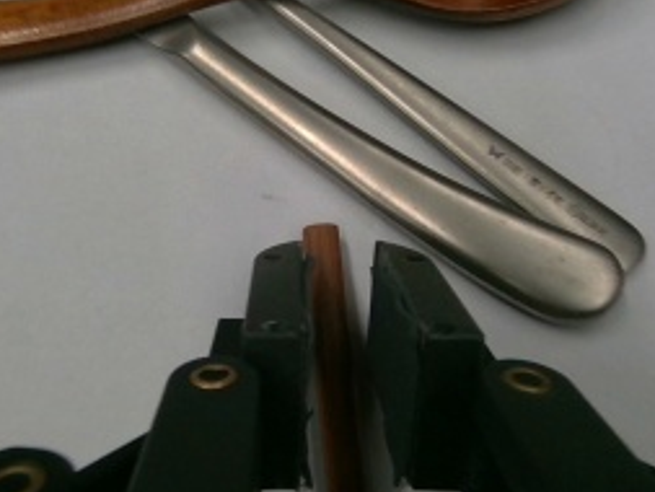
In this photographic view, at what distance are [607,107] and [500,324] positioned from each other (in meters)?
0.06

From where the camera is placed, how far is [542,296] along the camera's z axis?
113mm

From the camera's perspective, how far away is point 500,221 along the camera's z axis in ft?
0.39

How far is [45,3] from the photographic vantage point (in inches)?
5.08

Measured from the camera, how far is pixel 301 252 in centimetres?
9.2

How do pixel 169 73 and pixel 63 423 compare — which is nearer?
pixel 63 423

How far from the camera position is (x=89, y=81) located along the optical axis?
0.13 meters

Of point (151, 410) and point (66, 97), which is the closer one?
point (151, 410)

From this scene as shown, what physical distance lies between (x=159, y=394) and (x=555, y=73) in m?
0.12

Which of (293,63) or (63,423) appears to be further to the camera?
(293,63)

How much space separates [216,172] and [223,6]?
0.05m

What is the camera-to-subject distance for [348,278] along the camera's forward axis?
99mm

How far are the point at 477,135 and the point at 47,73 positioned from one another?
10.5cm

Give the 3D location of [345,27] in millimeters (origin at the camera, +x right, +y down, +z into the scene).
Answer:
(4, -56, 144)

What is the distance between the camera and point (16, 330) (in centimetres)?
11.1

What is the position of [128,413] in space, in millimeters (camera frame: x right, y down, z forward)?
(-39, 32, 106)

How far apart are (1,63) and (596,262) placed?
0.15m

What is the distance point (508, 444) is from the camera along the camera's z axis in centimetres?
6.1

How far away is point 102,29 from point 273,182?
5.6cm

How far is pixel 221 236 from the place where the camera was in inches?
4.74

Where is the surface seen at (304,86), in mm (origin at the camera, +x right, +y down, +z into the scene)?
(-6, -38, 135)
